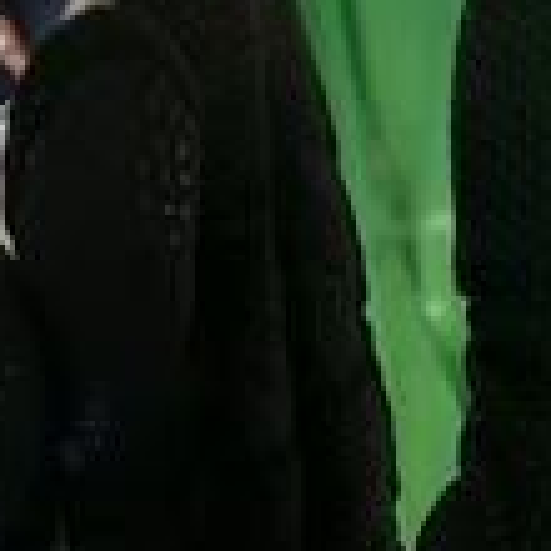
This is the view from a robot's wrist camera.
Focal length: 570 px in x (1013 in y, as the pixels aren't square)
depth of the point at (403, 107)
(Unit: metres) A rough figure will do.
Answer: About 1.27 metres from the camera.
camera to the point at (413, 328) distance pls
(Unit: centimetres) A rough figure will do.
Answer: Maybe 134 centimetres.
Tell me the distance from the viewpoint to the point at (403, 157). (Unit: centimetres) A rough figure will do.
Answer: Roughly 129 centimetres.
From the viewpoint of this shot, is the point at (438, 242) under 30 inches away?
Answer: no
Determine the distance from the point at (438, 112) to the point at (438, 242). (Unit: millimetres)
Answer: Straight line: 162 millimetres.
